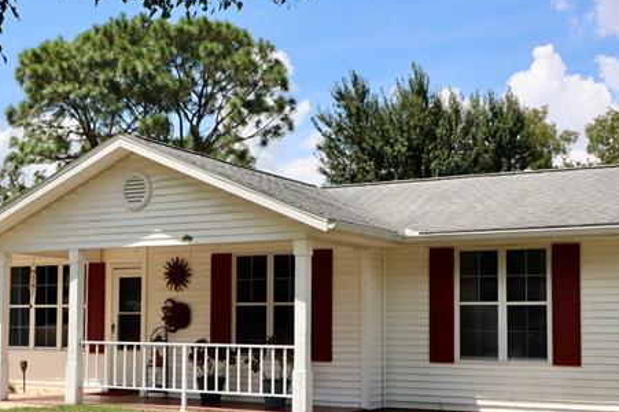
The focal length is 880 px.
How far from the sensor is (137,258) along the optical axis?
1563cm

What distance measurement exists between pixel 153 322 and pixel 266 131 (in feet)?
63.1

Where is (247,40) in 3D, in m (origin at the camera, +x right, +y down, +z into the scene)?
(-2.34, -6.14, 33.38)

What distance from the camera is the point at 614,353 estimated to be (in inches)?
488

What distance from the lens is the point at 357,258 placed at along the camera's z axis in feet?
45.2

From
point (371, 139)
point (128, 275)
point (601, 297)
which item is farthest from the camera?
point (371, 139)

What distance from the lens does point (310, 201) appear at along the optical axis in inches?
527

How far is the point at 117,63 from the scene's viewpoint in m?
32.5

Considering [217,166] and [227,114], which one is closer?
[217,166]

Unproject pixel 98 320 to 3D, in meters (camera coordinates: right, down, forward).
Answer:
(-3.86, 2.09, 15.75)

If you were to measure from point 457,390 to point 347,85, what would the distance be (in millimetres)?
20668

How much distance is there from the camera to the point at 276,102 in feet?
111

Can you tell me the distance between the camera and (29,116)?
110ft

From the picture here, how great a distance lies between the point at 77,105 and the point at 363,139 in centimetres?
1084

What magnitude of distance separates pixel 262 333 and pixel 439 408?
310 cm

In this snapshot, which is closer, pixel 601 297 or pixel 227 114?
pixel 601 297

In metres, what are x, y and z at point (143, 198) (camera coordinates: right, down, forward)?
(-2.55, -0.11, 13.42)

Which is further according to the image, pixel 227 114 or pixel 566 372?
pixel 227 114

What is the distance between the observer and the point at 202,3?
5136mm

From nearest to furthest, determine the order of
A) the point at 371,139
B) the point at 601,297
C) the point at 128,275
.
the point at 601,297 → the point at 128,275 → the point at 371,139

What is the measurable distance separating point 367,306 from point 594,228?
11.3 ft

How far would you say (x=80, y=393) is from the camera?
45.5 feet

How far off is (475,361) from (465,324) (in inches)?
22.4
